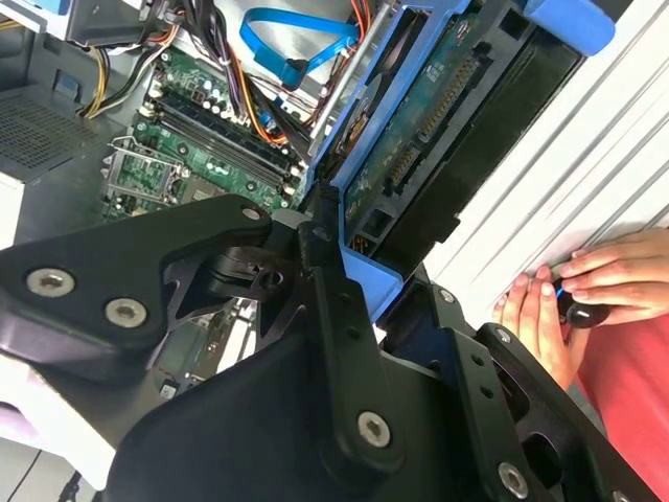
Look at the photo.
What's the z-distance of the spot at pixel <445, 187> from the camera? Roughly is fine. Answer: Approximately 12cm
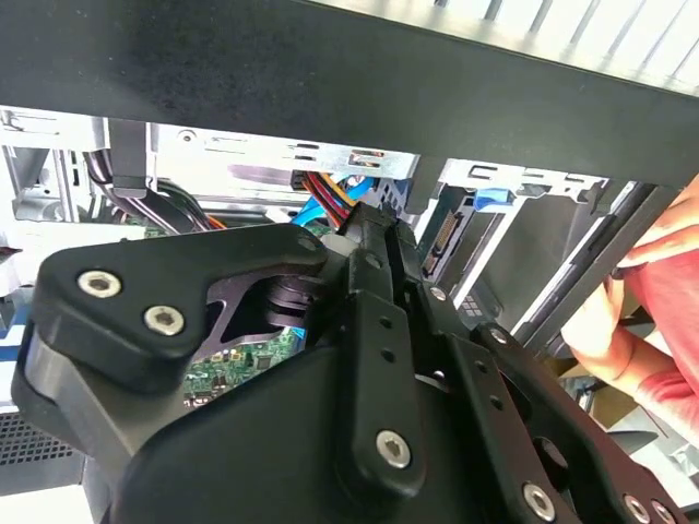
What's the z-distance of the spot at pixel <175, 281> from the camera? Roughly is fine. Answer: Approximately 8cm
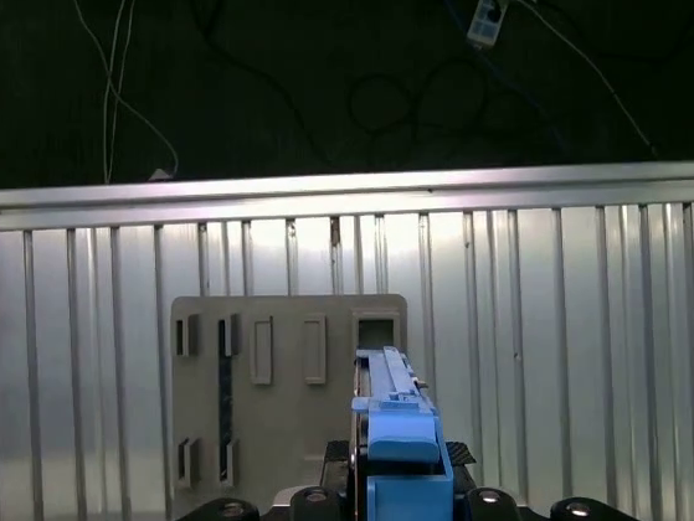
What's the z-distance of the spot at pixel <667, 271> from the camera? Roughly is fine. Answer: Approximately 43cm
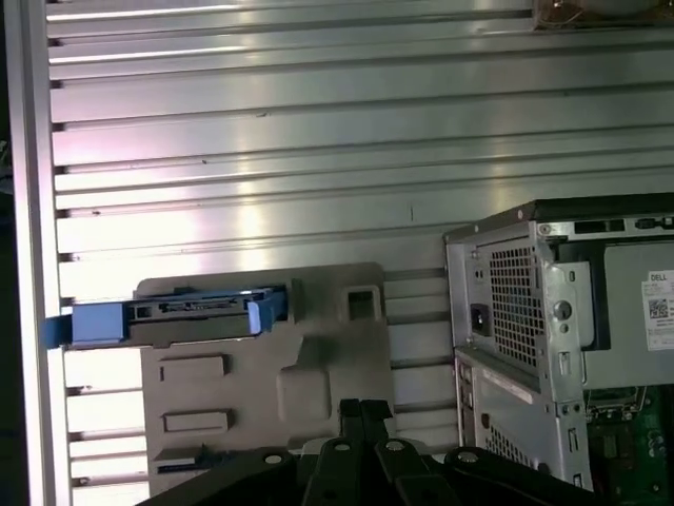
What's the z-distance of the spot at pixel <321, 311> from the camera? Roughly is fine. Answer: Approximately 37cm
